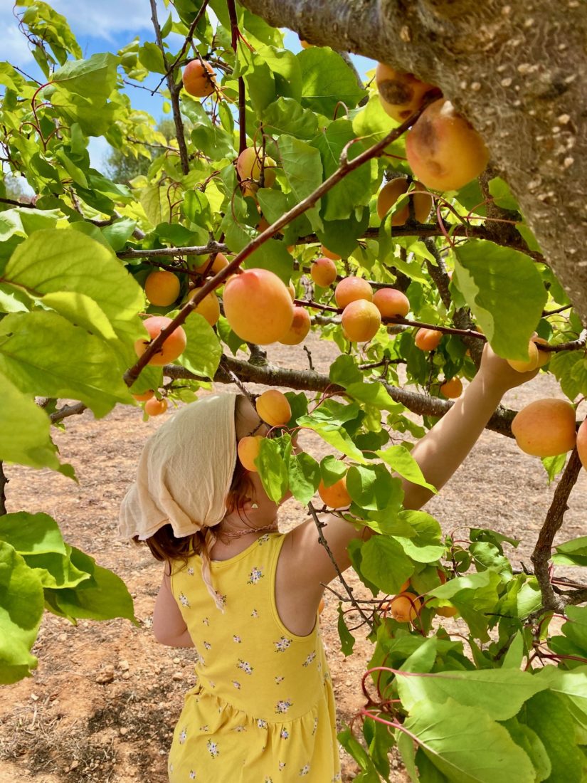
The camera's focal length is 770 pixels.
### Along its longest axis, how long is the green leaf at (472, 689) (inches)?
about 3.8 in

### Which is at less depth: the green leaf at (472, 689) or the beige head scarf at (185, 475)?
the green leaf

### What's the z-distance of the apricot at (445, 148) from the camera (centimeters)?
about 40.3 cm

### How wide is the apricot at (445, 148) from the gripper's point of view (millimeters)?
about 46 mm

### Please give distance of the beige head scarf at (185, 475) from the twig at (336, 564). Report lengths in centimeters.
about 33.2 cm

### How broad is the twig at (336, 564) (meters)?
about 0.003 m

